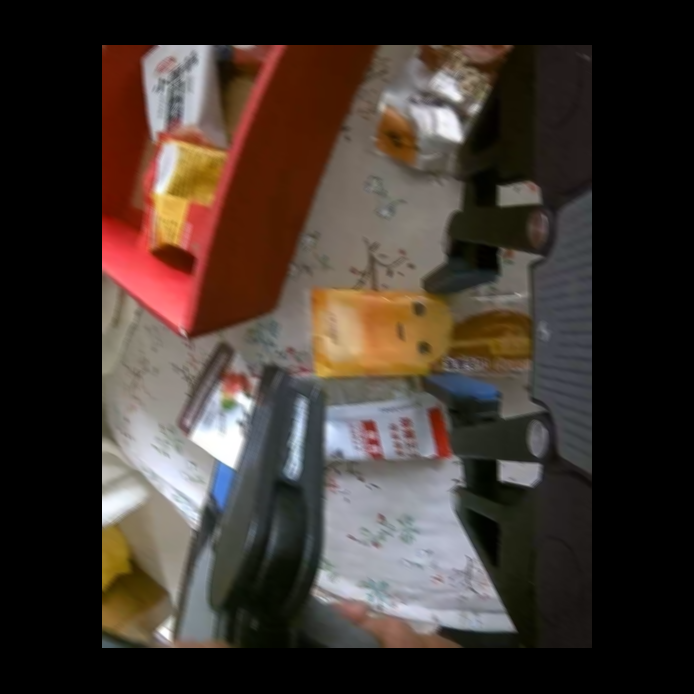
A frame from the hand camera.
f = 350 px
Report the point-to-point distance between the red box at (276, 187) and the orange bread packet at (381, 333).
8.1 centimeters
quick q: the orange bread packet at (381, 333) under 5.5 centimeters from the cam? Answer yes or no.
no
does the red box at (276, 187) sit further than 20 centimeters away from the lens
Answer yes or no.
no
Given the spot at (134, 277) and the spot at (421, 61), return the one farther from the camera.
the spot at (134, 277)
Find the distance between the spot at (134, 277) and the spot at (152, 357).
11.8 centimeters
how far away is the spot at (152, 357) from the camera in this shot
26.3 centimeters
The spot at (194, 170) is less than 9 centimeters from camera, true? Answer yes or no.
no
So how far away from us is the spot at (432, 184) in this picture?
15.3 centimeters
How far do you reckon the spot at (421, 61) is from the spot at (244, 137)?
8.9 centimeters
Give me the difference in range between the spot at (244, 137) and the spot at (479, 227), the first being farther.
3.3 centimeters
